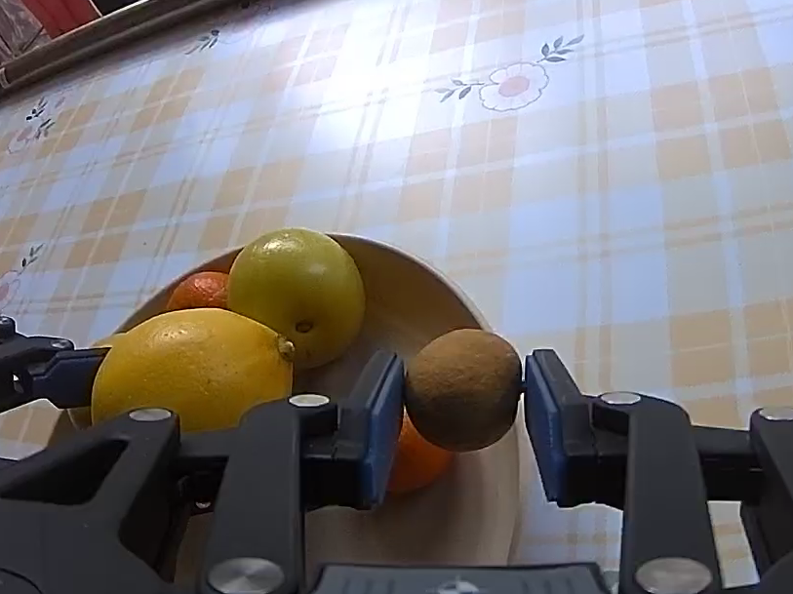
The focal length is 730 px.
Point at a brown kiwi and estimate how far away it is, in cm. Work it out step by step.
Location: (464, 389)
Edge pixels: (464, 329), (464, 452)
Size in the image = 452 - 329 = 123 px
Actual size ≈ 2.4 cm
Depth = focal length * actual size / size in the image = 730 * 2.4 / 123 = 14.2 cm
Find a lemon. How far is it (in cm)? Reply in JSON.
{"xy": [196, 370], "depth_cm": 18.4}
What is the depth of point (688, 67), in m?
0.28
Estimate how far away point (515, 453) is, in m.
0.18
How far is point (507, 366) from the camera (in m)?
0.14
